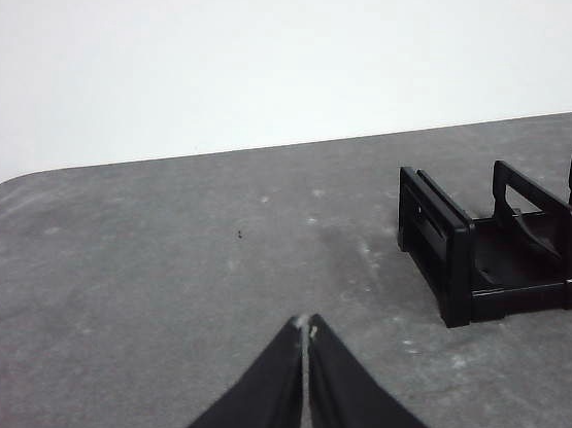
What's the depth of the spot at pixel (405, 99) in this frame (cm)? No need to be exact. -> About 72cm.
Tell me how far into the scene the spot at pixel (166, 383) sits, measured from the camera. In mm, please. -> About 305mm.
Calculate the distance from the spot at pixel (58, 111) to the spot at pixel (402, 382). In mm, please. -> About 626mm.
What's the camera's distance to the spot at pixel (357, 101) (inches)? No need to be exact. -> About 28in.
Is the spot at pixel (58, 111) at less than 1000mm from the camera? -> Yes.
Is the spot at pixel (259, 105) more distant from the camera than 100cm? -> No.
